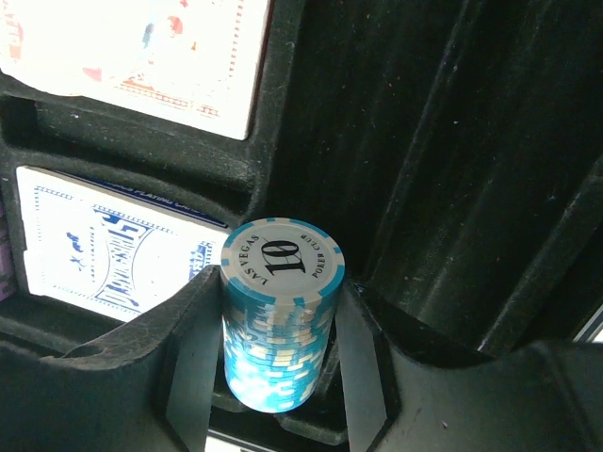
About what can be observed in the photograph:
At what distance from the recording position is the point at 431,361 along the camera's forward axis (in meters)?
0.068

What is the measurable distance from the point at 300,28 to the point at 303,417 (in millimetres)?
153

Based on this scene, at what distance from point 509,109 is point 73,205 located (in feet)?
0.523

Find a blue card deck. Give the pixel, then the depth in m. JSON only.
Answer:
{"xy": [112, 249], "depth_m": 0.166}

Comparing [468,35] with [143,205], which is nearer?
[468,35]

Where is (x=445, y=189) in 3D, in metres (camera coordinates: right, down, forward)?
(0.049, -0.012, 0.141)

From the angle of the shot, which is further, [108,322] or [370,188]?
[108,322]

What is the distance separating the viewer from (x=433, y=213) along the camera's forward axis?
145 mm

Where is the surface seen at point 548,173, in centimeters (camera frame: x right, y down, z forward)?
(7.4, -1.6, 12.4)

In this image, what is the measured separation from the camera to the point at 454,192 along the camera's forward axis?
0.462ft

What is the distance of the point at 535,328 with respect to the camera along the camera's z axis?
0.429 feet

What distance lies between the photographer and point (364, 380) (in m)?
0.093

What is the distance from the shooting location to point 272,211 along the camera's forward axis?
0.495 ft

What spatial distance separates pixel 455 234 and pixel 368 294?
0.052 m

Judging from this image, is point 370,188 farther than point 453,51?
Yes

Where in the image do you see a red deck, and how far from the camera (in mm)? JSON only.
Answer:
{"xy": [145, 48], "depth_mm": 120}

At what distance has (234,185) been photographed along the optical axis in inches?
6.20

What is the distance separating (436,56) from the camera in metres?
0.116

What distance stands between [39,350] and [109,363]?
0.509 ft
